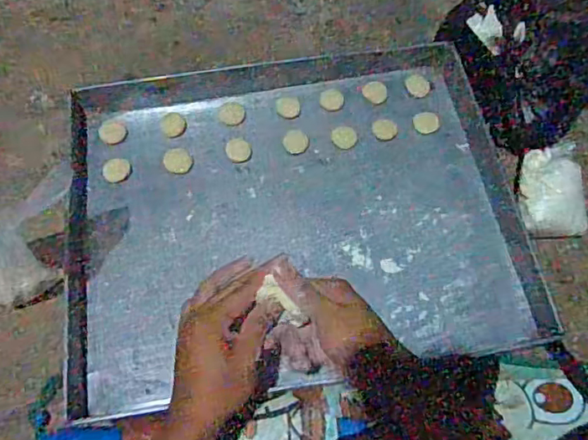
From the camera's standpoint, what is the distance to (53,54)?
0.809 m

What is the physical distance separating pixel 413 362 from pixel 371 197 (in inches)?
8.26

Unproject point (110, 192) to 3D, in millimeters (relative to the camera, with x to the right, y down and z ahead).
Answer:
(-228, -34, 689)

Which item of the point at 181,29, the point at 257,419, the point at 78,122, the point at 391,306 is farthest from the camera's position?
the point at 181,29

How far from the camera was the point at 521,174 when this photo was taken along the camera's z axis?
2.244ft

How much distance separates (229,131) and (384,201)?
0.223 m

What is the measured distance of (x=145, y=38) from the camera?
830 millimetres

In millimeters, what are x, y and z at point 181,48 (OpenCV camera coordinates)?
(-166, -253, 818)

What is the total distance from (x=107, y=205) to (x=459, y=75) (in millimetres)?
498

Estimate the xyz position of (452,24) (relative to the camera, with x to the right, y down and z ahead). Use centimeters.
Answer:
(22.5, -27.8, 79.0)

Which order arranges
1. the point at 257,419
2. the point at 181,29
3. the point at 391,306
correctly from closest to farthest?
the point at 257,419, the point at 391,306, the point at 181,29

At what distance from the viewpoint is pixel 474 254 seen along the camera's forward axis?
0.669 m

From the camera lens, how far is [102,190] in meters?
0.688

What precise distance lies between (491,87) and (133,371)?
0.578 metres

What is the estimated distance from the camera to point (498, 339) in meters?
0.623

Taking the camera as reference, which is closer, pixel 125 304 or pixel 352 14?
pixel 125 304

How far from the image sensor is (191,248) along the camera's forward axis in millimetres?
668

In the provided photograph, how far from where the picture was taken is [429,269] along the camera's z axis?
26.07 inches

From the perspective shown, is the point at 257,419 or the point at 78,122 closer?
the point at 257,419

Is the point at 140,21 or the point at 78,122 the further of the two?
the point at 140,21

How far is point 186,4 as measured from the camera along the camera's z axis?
0.857 m

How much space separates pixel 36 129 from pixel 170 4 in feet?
0.932

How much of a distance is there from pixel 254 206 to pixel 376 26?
0.346 meters
